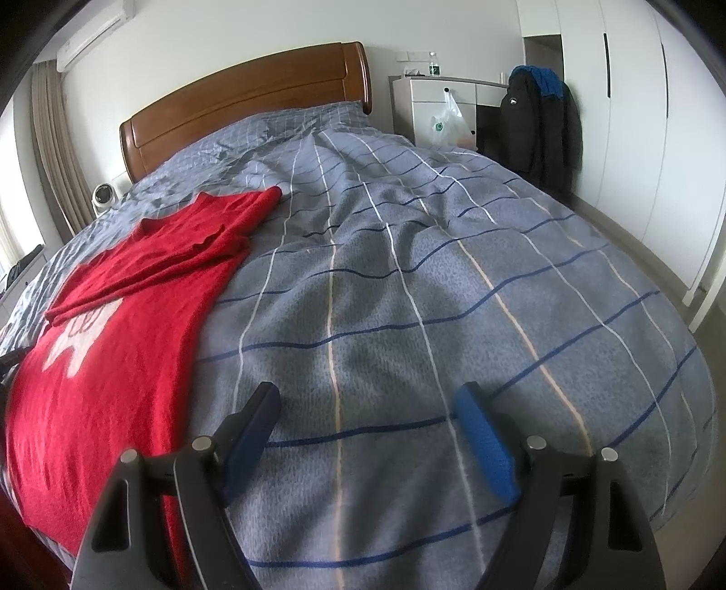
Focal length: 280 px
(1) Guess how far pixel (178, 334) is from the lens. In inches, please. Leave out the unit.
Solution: 5.7
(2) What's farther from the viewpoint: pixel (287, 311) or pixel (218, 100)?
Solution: pixel (218, 100)
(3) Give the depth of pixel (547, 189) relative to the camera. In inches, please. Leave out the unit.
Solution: 52.7
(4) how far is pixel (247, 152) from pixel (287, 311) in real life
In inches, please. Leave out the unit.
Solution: 33.7
